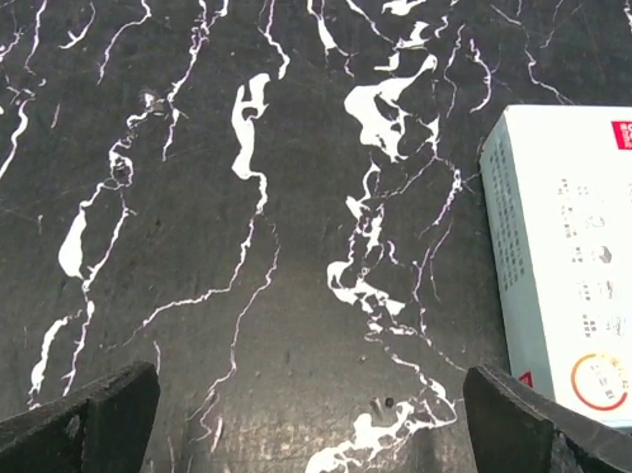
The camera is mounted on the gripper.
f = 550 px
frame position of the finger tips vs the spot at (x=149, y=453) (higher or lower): Higher
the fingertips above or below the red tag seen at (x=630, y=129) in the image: Below
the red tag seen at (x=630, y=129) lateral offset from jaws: Right: 4.4 inches
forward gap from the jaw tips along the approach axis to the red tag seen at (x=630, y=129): 3.5 inches
